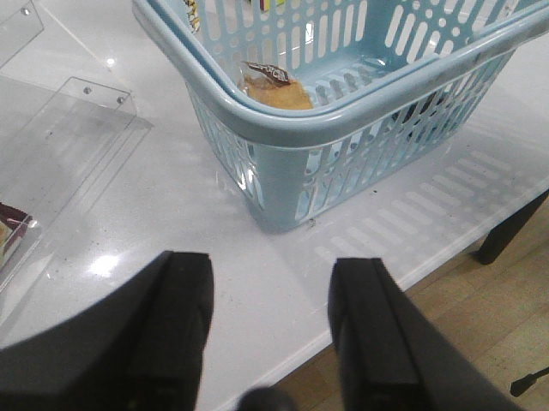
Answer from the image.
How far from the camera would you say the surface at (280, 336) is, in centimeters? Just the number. 35.2
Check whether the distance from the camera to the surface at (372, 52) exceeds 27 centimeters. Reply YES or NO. YES
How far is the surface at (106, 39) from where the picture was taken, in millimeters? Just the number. 573
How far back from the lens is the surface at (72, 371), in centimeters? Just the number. 6.5
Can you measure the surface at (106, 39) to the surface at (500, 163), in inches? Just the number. 20.3
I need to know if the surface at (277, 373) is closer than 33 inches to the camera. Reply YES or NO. YES
